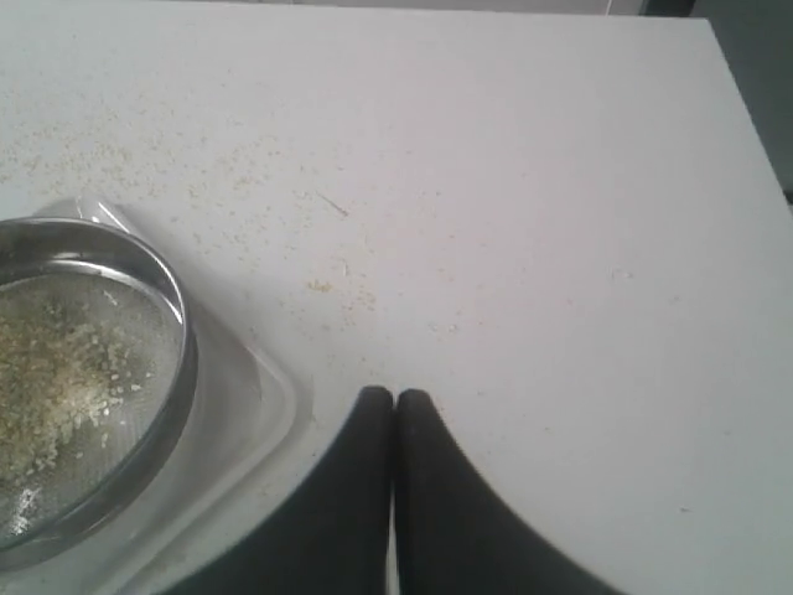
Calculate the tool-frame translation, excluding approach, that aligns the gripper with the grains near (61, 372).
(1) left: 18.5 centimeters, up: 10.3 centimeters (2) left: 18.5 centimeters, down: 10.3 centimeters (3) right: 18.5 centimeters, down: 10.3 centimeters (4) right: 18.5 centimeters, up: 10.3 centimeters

(2)

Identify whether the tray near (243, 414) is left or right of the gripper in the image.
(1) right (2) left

(2)

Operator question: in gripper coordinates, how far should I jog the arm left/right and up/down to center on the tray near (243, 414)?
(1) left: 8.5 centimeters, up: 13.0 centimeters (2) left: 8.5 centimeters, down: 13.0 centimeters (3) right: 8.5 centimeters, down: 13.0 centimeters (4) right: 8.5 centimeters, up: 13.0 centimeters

(2)

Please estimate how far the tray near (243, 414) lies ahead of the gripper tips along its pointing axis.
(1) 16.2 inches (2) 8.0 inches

(2)

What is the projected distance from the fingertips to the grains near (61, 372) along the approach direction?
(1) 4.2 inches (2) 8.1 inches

(2)

